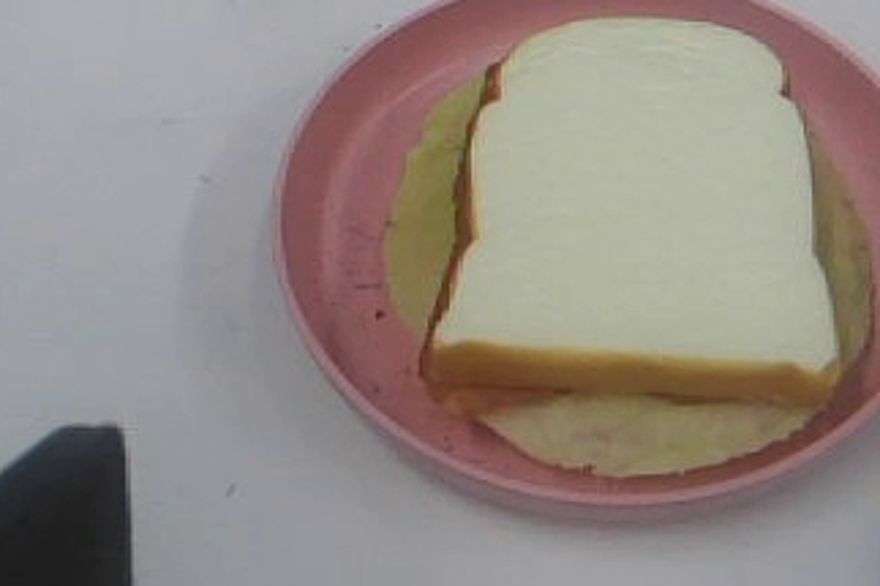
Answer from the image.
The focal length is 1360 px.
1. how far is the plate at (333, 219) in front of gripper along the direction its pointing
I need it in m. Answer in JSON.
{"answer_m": 0.313}
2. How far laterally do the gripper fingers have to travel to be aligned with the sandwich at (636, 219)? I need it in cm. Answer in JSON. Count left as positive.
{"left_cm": -4.2}
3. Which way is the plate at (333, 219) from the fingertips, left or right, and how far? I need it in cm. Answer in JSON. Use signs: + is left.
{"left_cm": 5.2}
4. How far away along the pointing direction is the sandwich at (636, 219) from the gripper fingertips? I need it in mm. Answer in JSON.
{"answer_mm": 261}
